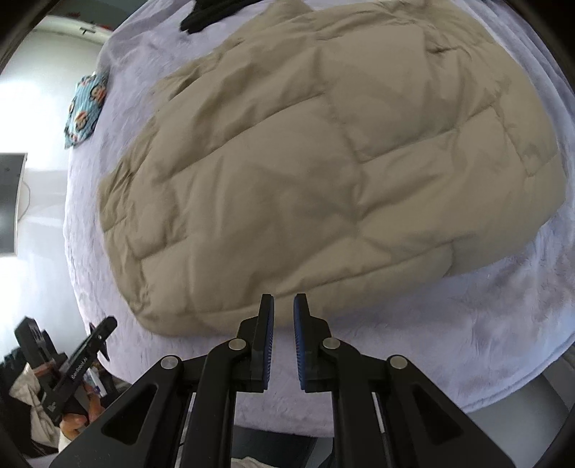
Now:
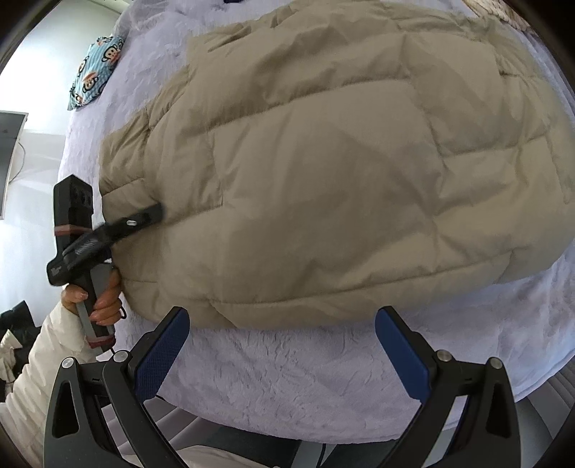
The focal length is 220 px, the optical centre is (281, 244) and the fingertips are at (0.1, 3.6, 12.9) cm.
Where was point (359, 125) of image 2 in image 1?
[275, 156]
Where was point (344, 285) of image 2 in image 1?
[283, 290]
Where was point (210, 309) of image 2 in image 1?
[194, 319]
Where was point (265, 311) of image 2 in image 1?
[232, 316]
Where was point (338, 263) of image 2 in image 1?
[274, 273]
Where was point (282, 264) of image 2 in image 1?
[233, 280]
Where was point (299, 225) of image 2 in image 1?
[240, 248]
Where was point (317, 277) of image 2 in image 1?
[262, 286]
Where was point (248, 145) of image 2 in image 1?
[198, 189]
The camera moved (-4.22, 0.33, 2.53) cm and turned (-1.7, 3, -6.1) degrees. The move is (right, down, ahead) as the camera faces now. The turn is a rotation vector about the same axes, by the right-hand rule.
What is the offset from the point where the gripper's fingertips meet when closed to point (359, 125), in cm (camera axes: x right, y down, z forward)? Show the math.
Match in image 1: (275, 156)
Lens distortion: too large to triangulate
Depth ≈ 9.1 cm
Right of the camera ≈ 3.8 cm
Down from the camera ≈ -5.8 cm
From the fingertips = (right, down, depth) − fingertips = (3.8, -5.8, 9.1) − (0.1, 3.6, 12.9) = (3.7, -9.4, -3.8) cm
Between the fingers? no
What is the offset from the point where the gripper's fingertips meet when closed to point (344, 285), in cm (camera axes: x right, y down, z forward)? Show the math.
Match in image 1: (283, 290)
Lens distortion: small
Without the rotation = (283, 290) rotated by (1.7, -3, 6.1) degrees = (267, 283)
Shift in x = 267 − 344 = -77 px
Pixels from centre = 267 − 281 = -14 px
Depth = (focal length × move right − pixels from centre × move ahead) ÷ shift = (220 × (-4.22) − (-14) × 2.53) ÷ (-77) = (-928.4 − (-35.42)) ÷ (-77) = -892.98 ÷ (-77) = 11.6 cm
Right of the camera ≈ 3.5 cm
Down from the camera ≈ 2.3 cm
From the fingertips = (right, down, depth) − fingertips = (3.5, 2.3, 11.6) − (0.1, 3.6, 12.9) = (3.4, -1.3, -1.3) cm
Between the fingers? maybe
